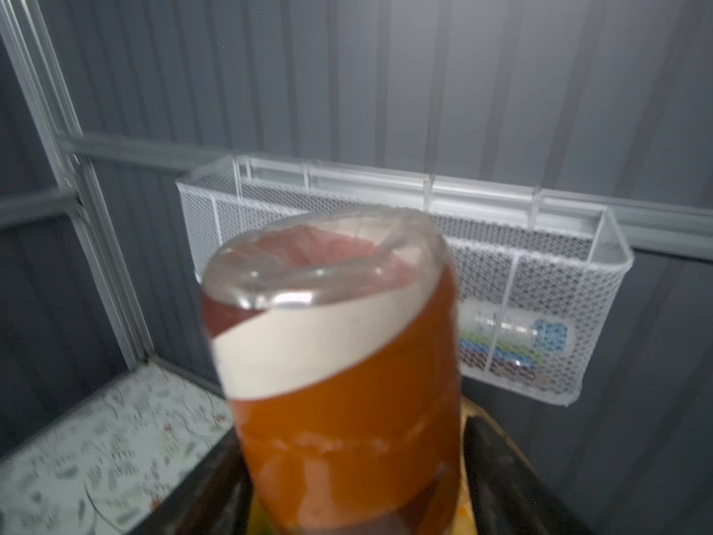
Along the camera's viewing axis, the spot at pixel (640,59) is 21.4 centimeters out.
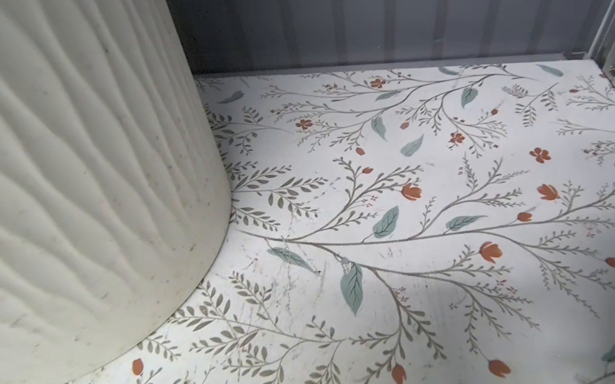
Along the camera's viewing axis, the spot at pixel (192,224) is 23.4 centimeters out.
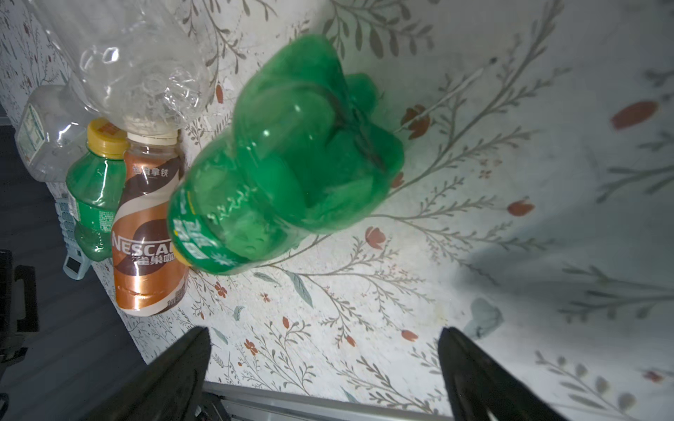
Along the camera's viewing axis, the spot at pixel (133,141) is 17.2 centimeters out.
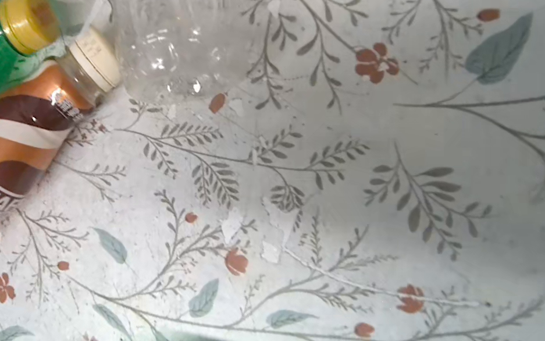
Along the camera's viewing axis, the spot at pixel (212,109) is 21.0 centimeters out.
